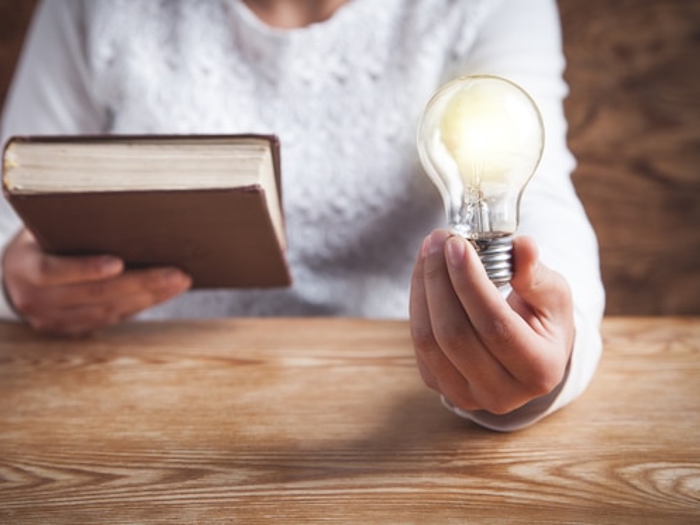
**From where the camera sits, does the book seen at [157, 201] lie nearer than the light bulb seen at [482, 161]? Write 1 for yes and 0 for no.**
0

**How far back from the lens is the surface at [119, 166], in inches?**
Approximately 23.0 inches

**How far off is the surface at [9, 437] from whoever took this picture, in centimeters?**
Approximately 55.6 centimeters

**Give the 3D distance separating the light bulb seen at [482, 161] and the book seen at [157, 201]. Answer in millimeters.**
Approximately 186 millimeters

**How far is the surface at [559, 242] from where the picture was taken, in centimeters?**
Approximately 59.5 centimeters

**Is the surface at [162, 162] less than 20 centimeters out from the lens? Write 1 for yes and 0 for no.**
0

